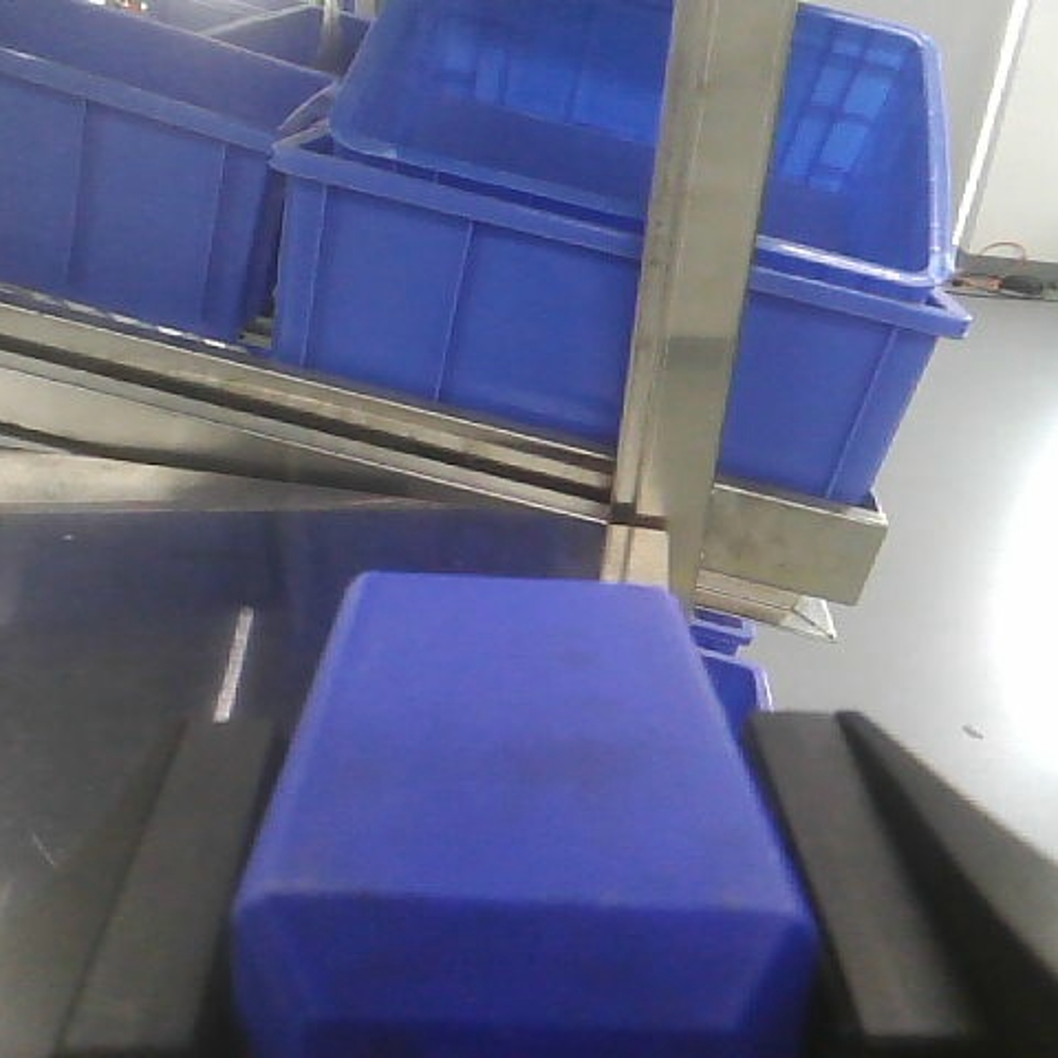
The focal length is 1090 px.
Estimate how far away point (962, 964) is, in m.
0.08
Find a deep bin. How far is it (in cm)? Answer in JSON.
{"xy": [479, 303], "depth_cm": 76.2}
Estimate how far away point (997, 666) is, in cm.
223.7
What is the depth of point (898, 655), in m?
2.25
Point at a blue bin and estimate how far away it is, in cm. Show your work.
Pixel: (519, 858)
Endpoints: (267, 815), (770, 815)
Apparent size = 770 - 267 = 503 px
Real size ≈ 3.9 cm
Distance from the camera = focal length · real size / apparent size = 1090 · 3.9 / 503 = 8.5 cm
